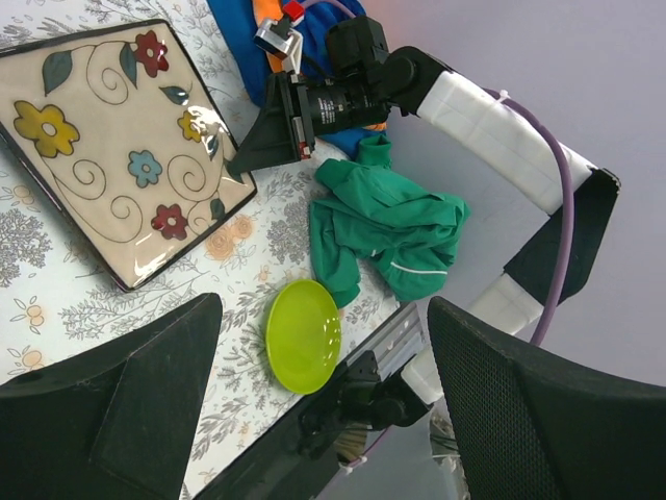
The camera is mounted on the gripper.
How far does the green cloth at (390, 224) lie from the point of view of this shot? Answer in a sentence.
I'd estimate 57.5 cm.
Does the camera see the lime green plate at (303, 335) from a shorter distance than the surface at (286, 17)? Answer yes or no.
No
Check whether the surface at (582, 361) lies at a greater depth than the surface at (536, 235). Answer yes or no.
Yes
